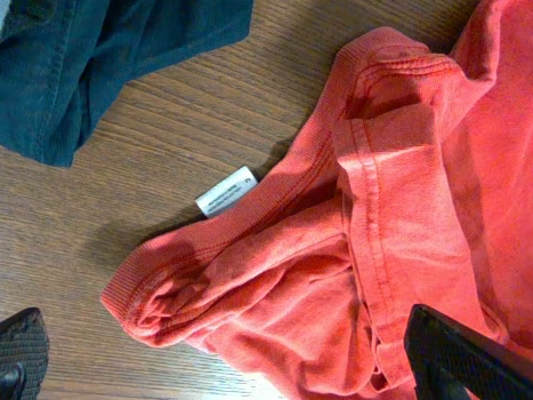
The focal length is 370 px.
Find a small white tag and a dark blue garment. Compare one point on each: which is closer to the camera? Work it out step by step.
Small white tag: at (227, 191), depth ≈ 20.0 cm
Dark blue garment: at (126, 57), depth ≈ 14.9 cm
Compare the depths: 14.9 < 20.0
Closer: dark blue garment
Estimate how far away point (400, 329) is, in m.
0.203
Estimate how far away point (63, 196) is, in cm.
18.4
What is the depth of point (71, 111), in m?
0.150
